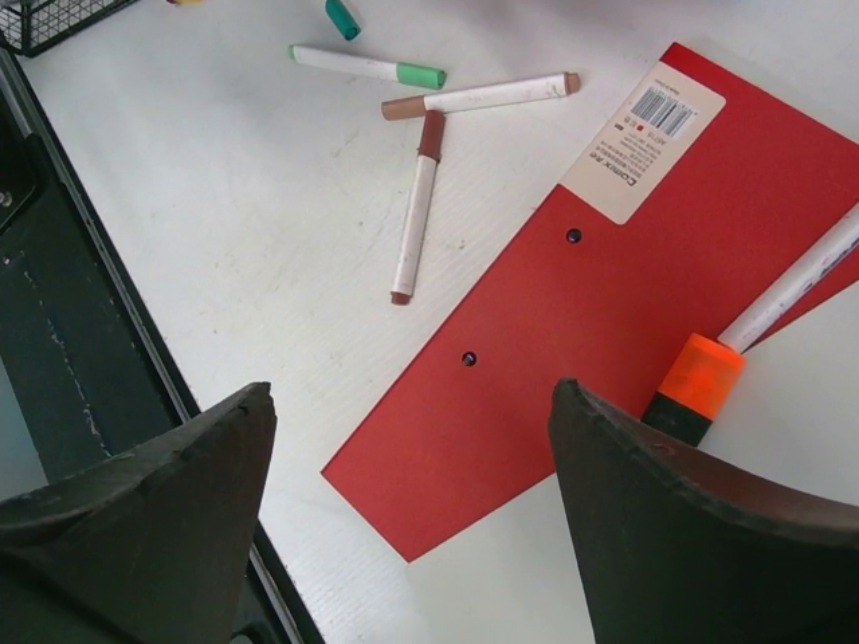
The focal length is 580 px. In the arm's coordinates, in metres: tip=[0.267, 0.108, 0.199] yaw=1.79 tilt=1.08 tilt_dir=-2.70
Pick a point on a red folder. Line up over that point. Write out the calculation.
Red folder: pixel (650, 242)
Spot straight below the gripper: (536, 407)
Gap right in the image ≈ 0.060 m
Gap up in the image ≈ 0.082 m
Image right, in the arm's axes = (cos(yaw), sin(yaw)) = (cos(1.79), sin(1.79)) = (-0.217, 0.976)
Image up, in the arm's axes = (-sin(yaw), cos(yaw)) = (-0.976, -0.217)
Move = gap right × image right + gap up × image up = 0.060 × (-0.217, 0.976) + 0.082 × (-0.976, -0.217) = (-0.093, 0.041) m
Goal = tip + move = (0.267, 0.108) + (-0.093, 0.041) = (0.174, 0.149) m
Distance to move = √((-0.093)² + 0.041²) = 0.102 m
Lined up before moving (within 0.02 m)? 0.102 ≥ 0.02, so no
